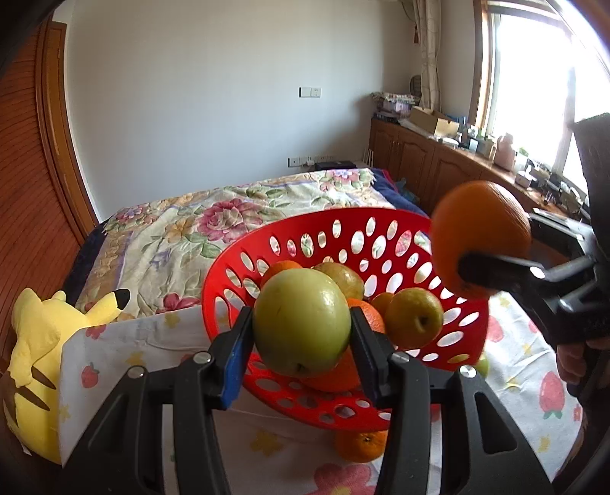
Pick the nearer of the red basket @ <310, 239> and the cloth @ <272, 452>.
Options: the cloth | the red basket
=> the cloth
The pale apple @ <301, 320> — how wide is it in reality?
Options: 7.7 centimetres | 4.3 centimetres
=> 4.3 centimetres
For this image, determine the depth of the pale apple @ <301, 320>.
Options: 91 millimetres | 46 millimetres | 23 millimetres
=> 91 millimetres
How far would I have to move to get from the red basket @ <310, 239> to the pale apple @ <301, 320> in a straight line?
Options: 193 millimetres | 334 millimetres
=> 193 millimetres
